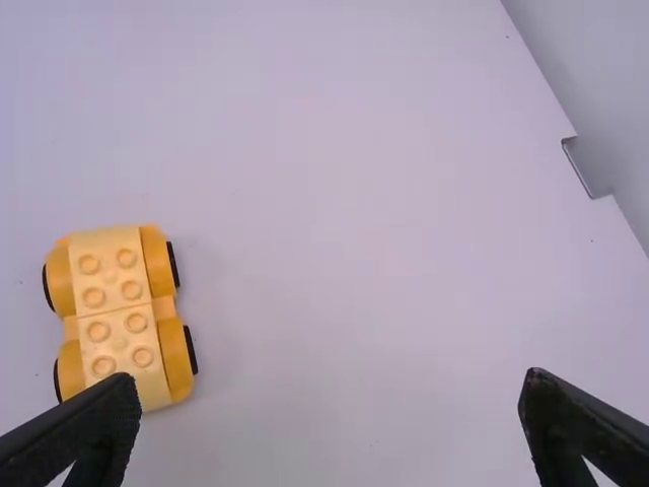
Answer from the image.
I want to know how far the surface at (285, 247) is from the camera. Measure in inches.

It's 10.2 in away.

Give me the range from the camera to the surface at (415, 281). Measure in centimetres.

27.9 cm or so.

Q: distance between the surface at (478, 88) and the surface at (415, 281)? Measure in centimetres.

approx 20.9 cm

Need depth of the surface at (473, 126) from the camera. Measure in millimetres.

Looks like 349 mm.

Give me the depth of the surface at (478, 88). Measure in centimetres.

About 36.8 cm from the camera.

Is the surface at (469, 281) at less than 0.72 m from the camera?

Yep

